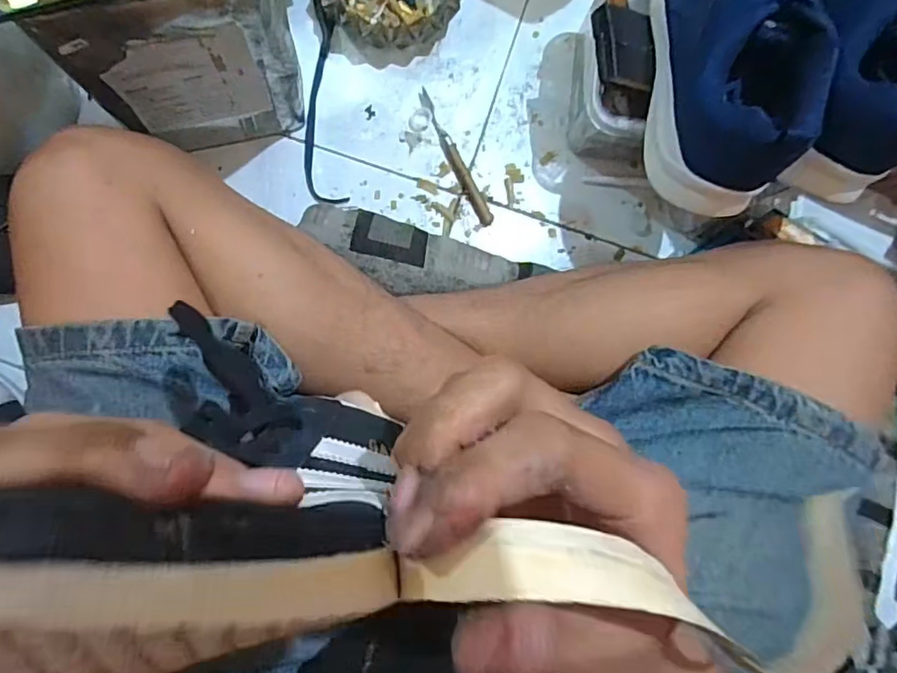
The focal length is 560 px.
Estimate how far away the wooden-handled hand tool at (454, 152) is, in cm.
56.4
